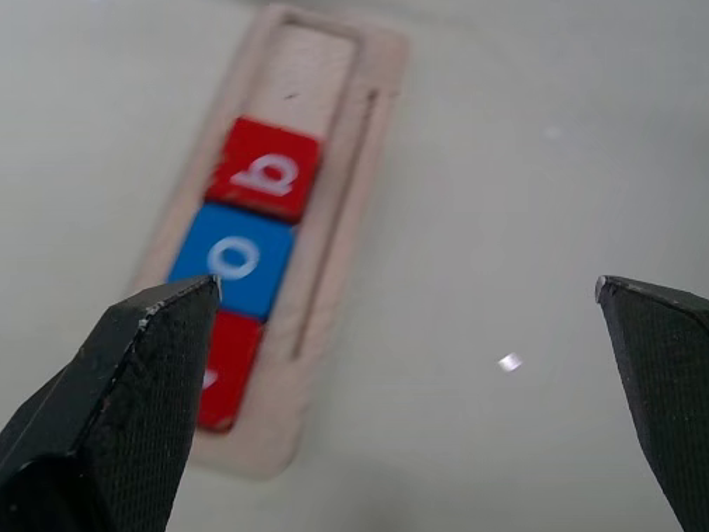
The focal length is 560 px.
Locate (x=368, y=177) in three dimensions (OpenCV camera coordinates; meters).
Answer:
(0.005, -0.029, 0.184)

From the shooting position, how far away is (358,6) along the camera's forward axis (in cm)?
22.1

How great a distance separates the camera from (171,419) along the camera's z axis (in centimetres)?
7.8

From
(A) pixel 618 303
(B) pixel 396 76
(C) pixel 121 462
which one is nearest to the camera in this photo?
(C) pixel 121 462

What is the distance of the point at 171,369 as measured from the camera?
0.255ft

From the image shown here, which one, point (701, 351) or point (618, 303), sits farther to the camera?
point (618, 303)

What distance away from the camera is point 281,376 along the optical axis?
0.16 metres

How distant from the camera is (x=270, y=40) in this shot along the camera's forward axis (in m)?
0.21

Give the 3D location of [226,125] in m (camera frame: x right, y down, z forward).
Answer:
(-0.044, -0.048, 0.190)

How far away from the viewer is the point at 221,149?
0.608 ft

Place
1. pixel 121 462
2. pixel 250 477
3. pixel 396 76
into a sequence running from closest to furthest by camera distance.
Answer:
pixel 121 462, pixel 250 477, pixel 396 76

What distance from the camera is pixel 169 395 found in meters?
0.08

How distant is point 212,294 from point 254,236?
71 millimetres

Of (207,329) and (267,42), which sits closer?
(207,329)

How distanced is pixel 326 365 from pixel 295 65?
11.2 centimetres

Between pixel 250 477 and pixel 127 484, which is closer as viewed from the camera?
pixel 127 484

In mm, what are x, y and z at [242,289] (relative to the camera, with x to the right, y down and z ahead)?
(-32, 7, 161)

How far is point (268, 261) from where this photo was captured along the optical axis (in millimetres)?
166

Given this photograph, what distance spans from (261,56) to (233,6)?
3.3 cm

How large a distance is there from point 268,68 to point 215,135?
35mm

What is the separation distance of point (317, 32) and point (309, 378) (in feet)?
0.44

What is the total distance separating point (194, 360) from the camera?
0.291 feet

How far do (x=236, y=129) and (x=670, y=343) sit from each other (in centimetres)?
14.4
